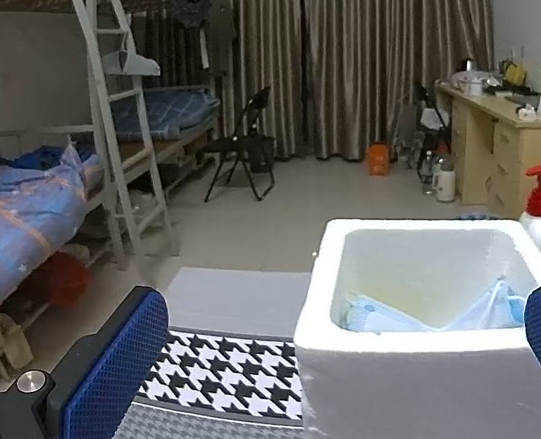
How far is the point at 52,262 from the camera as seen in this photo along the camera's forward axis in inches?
65.80

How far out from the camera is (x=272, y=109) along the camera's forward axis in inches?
146.42

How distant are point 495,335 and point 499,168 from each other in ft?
6.434

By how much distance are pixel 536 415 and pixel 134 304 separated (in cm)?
24.2

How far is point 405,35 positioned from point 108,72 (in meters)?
2.520

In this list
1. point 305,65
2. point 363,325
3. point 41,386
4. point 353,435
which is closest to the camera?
point 41,386

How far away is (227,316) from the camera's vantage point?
0.521 meters

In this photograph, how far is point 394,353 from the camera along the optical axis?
0.211m

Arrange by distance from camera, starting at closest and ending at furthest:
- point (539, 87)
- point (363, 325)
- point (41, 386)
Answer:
point (41, 386), point (363, 325), point (539, 87)

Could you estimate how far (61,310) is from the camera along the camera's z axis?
1.768 m

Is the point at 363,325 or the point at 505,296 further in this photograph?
the point at 363,325

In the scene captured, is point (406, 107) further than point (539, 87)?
Yes

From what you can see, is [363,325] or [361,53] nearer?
[363,325]

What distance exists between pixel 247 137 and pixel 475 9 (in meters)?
2.231

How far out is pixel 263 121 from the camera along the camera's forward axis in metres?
3.787

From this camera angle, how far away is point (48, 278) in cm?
163.3

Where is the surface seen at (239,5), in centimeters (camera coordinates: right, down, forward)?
(-31.7, -182.5, 343.5)

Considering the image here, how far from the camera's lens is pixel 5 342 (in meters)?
1.339

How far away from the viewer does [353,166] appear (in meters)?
3.574

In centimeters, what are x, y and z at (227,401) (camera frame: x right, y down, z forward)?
(-4.5, 17.3, 38.8)

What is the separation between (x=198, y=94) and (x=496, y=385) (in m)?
3.574

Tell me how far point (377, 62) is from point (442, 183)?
4.456 ft

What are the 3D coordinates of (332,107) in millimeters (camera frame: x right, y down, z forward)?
(525, -962, 3640)
